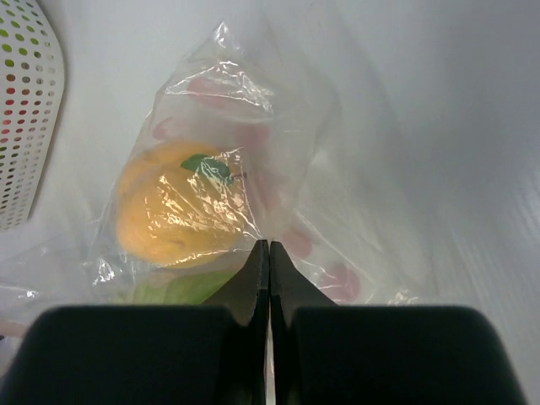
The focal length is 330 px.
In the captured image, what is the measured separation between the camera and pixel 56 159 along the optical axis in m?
0.378

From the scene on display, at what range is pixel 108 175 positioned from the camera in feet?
1.058

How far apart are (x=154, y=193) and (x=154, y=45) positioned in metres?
0.142

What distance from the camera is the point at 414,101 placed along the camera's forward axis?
0.518ft

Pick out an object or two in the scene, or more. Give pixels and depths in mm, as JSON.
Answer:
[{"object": "orange", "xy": [173, 211], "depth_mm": 173}]

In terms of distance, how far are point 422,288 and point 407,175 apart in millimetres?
60

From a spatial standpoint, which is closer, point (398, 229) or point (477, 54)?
point (477, 54)

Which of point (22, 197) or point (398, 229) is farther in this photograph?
point (22, 197)

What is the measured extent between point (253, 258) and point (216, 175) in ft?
0.210

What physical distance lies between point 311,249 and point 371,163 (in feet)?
0.210

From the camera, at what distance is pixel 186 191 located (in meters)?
0.170

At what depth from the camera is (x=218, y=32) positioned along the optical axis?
214mm

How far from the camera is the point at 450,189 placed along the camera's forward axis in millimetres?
156

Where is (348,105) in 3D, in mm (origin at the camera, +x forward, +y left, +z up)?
(176, -40, 54)

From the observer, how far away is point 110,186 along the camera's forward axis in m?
0.323

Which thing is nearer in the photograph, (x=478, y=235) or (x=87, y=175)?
(x=478, y=235)

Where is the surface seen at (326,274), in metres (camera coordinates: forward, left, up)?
(0.202, -0.032, -0.042)

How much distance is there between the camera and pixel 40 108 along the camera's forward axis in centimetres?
32.0
